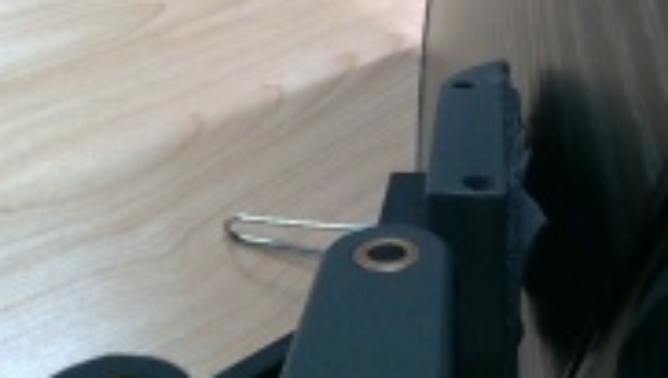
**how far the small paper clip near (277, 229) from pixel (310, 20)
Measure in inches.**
roughly 5.1 in

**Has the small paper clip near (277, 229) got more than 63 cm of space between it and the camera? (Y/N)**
N

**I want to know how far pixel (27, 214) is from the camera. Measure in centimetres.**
roughly 29.9 cm

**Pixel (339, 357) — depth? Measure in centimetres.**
roughly 6.5 cm

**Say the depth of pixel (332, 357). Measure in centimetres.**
roughly 6.5 cm

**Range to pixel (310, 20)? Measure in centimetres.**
roughly 40.7 cm

